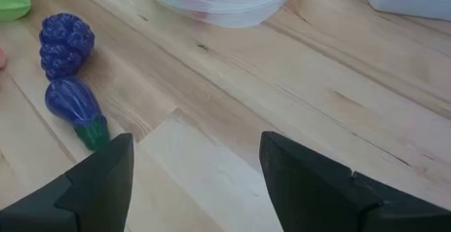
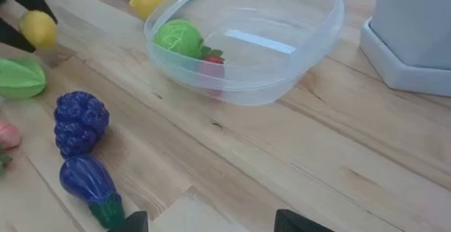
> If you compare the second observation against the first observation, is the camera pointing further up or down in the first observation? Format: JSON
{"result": "down"}
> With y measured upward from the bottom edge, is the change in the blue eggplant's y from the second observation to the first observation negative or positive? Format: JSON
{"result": "positive"}
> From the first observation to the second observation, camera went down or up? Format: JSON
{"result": "up"}
